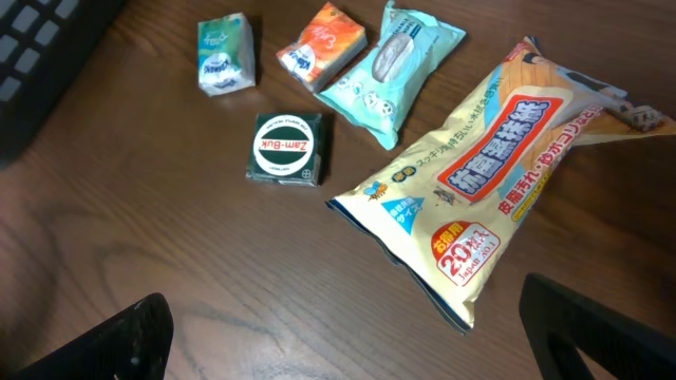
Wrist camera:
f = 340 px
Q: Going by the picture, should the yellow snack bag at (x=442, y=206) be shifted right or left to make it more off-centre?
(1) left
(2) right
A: 2
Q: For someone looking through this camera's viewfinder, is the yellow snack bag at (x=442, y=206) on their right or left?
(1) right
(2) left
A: 1
